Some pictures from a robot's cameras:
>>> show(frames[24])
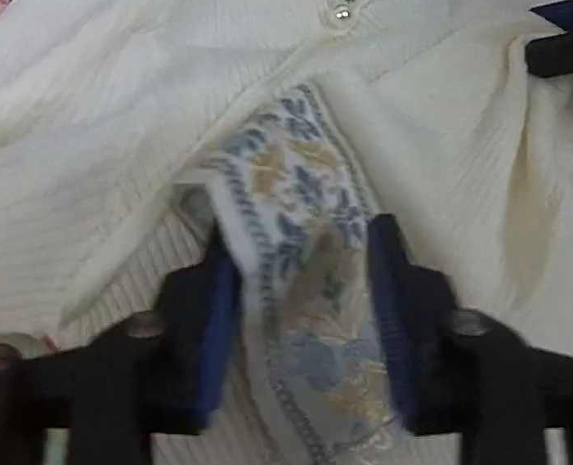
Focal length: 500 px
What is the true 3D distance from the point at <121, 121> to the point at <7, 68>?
4.9 centimetres.

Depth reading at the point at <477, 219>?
15.6 centimetres.

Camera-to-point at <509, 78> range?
17.7 centimetres.

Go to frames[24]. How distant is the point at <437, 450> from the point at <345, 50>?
13.3 centimetres.

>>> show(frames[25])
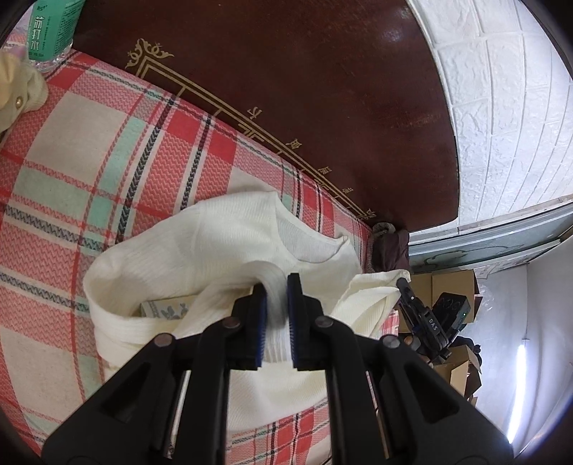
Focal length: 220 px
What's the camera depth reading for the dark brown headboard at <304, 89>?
20.1 centimetres.

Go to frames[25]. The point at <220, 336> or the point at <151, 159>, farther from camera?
The point at <151, 159>.

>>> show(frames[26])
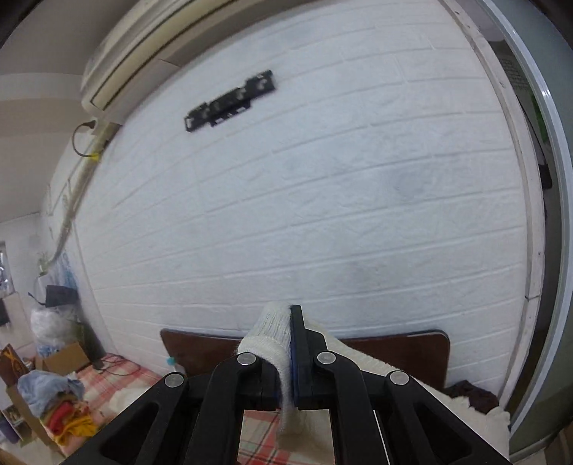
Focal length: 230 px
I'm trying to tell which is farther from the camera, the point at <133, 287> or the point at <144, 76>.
The point at <133, 287>.

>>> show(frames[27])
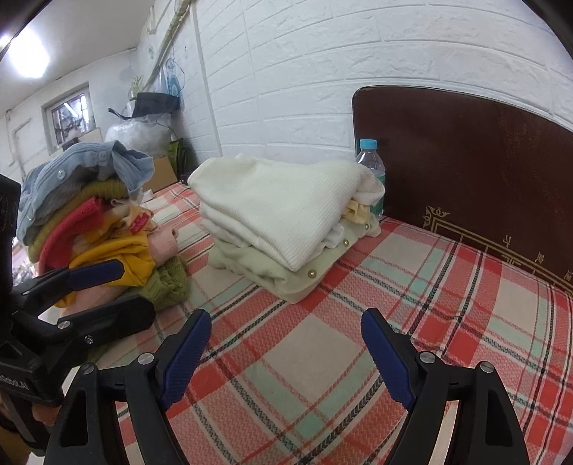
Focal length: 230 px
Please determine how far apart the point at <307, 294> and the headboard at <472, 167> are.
31.8 centimetres.

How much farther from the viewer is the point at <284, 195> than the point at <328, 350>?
5.4 centimetres.

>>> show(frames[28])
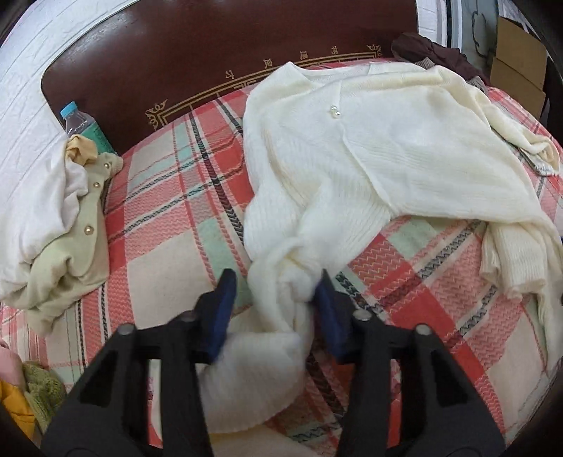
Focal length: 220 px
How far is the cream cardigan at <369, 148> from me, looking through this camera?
16.4 centimetres.

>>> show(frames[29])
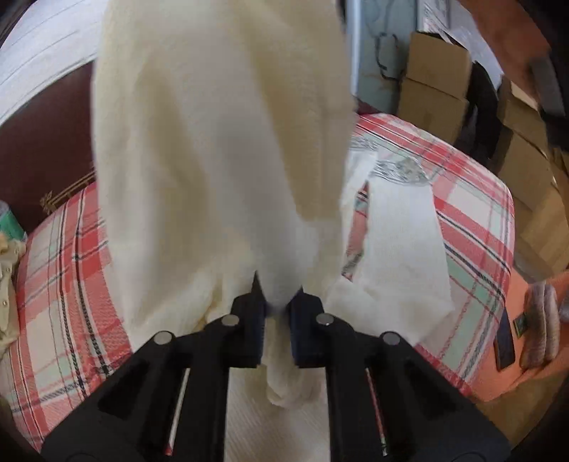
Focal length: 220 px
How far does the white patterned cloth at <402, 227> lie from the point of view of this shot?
22.3 centimetres.

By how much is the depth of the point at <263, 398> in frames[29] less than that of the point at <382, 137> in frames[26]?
26.2 centimetres.

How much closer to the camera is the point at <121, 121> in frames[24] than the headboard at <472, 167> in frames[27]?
12.8 centimetres.

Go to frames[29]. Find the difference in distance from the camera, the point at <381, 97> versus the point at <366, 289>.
70.9 centimetres.

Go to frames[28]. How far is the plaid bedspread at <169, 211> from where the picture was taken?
18.6 centimetres.

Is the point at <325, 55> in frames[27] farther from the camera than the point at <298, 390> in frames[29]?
Yes.

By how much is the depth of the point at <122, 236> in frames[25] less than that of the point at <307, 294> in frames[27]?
14.0 centimetres.

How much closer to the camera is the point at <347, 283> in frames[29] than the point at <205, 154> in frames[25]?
3.7 centimetres.

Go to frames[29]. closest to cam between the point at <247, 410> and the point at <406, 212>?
The point at <247, 410>.

